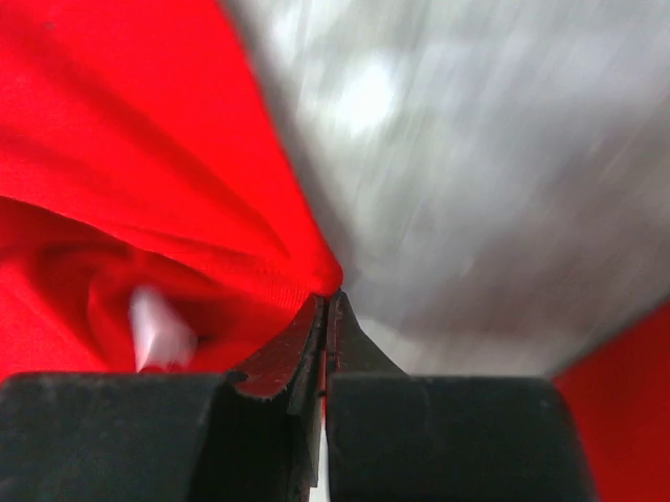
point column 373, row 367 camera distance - 8 cm.
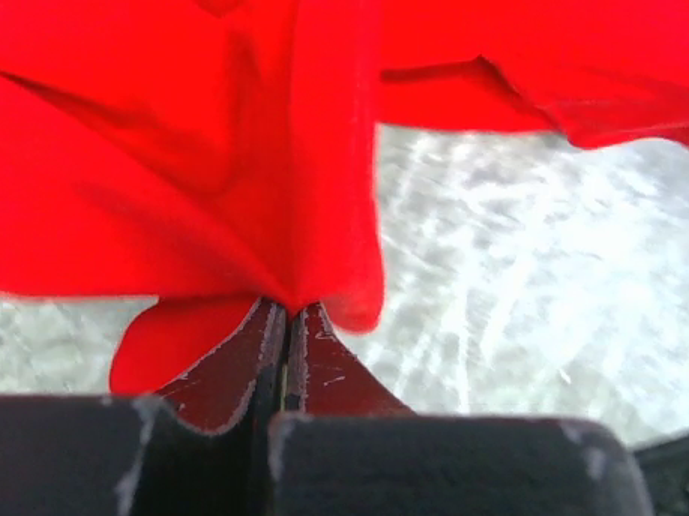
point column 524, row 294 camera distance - 39 cm.
